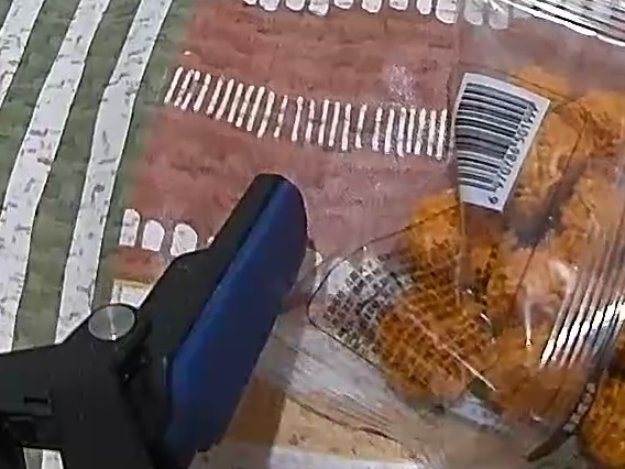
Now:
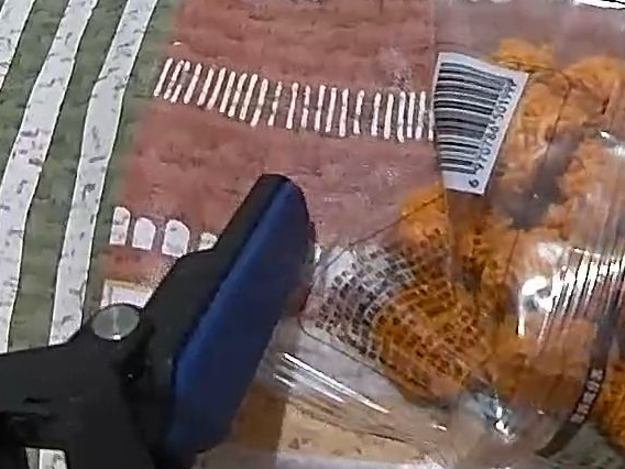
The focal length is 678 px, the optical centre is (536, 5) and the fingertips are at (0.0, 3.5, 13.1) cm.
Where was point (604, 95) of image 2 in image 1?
[611, 130]
